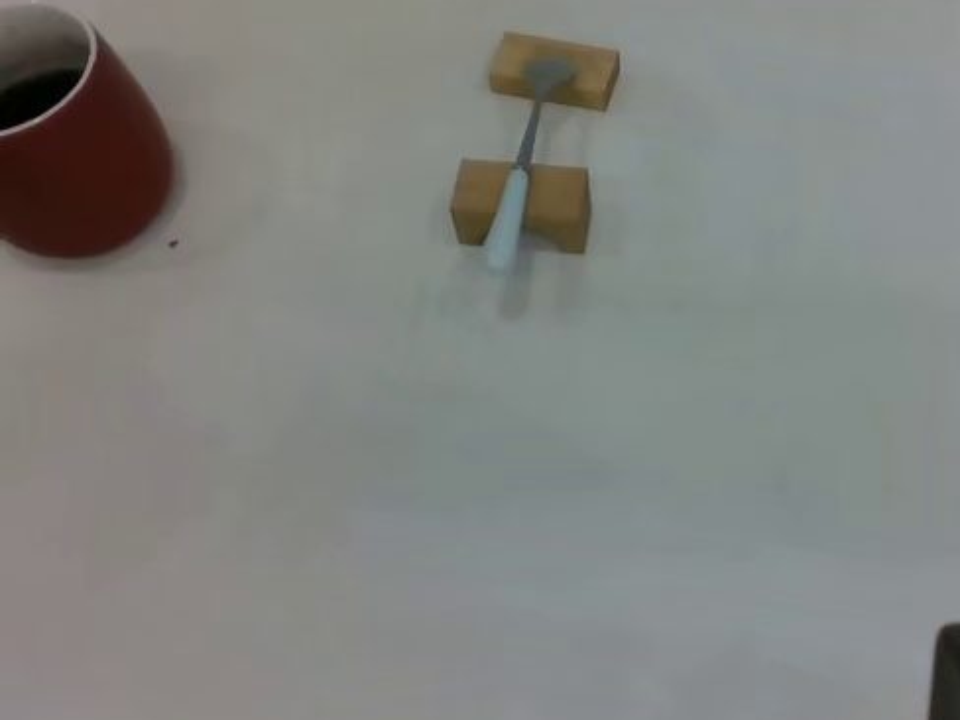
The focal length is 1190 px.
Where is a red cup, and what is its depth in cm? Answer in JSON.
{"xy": [89, 162], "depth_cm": 53.0}
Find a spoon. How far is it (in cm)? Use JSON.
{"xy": [543, 73], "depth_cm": 61.8}
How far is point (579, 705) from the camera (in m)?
0.468
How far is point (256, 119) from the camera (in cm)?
61.9
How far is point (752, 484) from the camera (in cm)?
51.3
